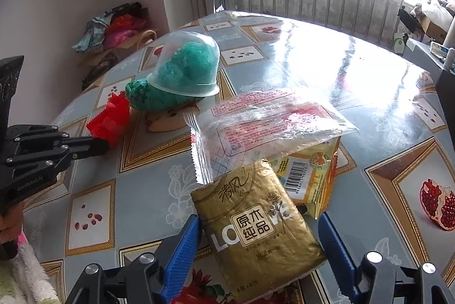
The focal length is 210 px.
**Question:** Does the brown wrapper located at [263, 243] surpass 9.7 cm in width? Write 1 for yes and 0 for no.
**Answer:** 0

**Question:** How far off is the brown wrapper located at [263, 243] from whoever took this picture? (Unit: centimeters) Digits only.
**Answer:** 10.0

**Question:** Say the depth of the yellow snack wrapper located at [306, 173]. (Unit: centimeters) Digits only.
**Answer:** 13.9

